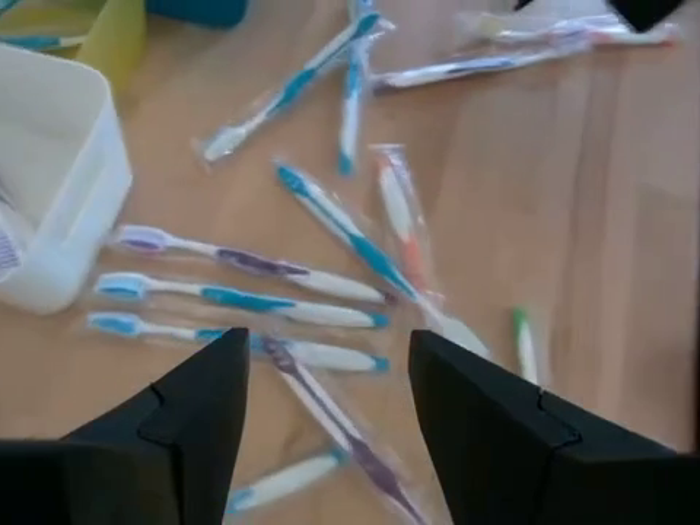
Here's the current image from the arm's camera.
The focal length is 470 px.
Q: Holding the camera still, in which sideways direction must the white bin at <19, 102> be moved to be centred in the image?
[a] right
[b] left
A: [a] right
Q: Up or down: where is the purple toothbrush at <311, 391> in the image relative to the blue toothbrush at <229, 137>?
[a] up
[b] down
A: [b] down
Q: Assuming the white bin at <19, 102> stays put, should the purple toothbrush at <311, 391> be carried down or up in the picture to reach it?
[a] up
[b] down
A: [a] up
